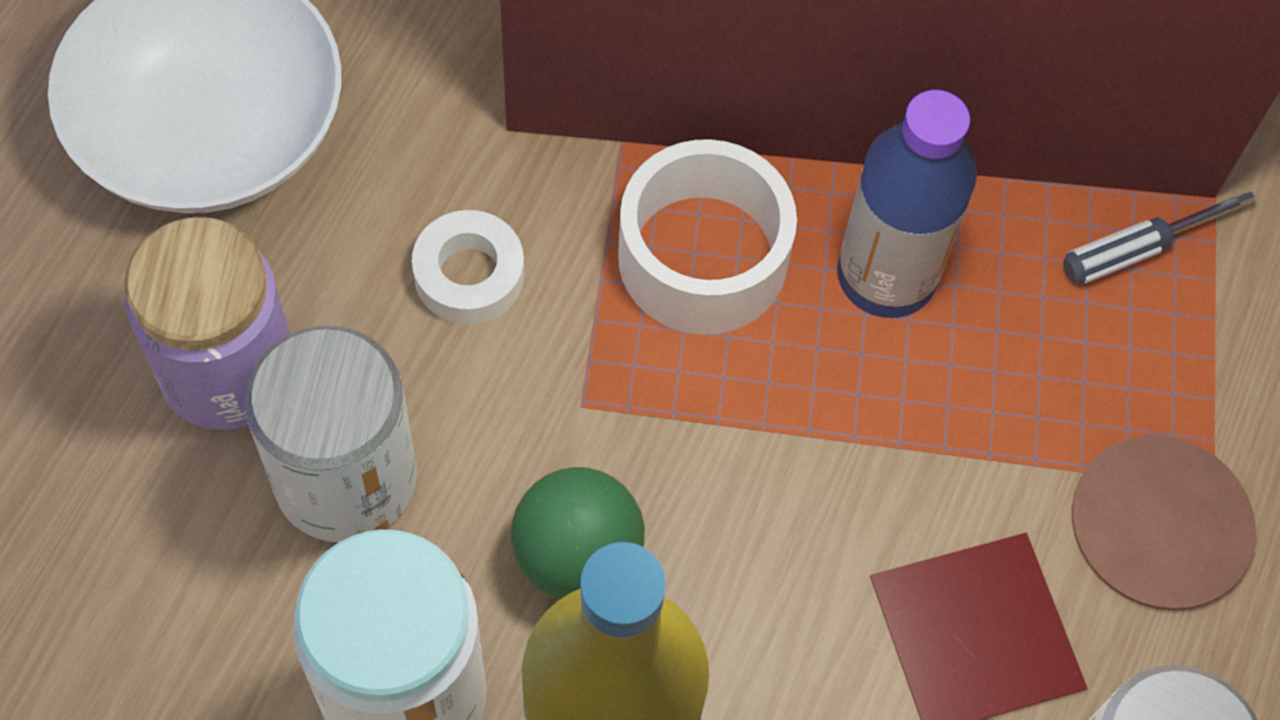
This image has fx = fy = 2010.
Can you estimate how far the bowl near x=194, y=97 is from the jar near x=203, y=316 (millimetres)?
219
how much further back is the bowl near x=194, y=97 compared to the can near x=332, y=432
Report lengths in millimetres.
195
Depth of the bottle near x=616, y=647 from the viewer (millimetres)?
728
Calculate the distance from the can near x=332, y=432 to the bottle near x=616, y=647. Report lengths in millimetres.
254
